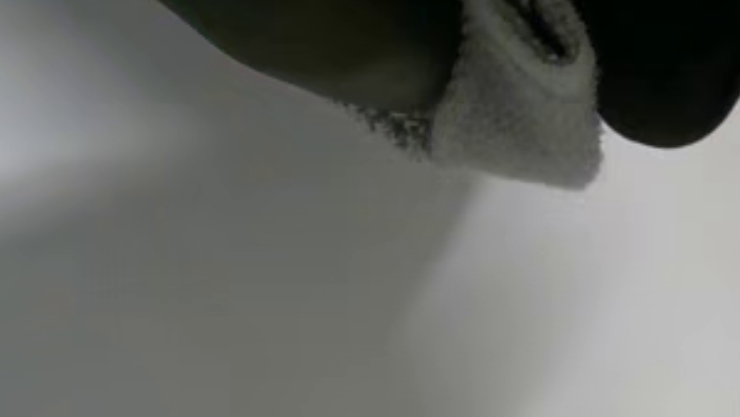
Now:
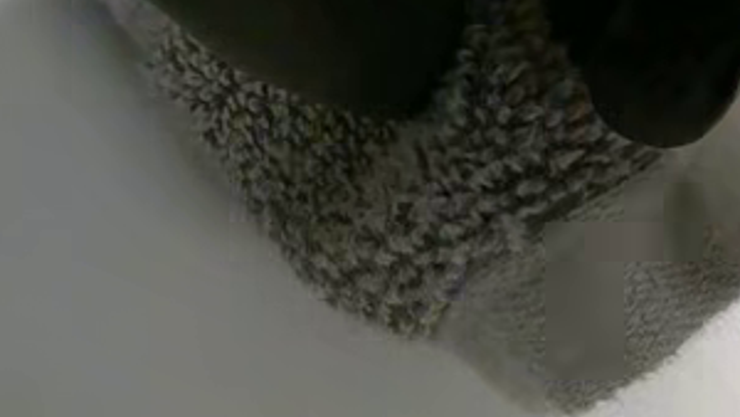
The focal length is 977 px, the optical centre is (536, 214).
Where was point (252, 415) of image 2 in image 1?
out of view
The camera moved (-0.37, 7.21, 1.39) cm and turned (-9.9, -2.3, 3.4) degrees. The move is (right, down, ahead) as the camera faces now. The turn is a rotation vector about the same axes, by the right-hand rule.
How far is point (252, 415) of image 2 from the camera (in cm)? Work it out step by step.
Same point in image 1: out of view, so can't triangulate
Depth by eye ≈ 17.5 cm
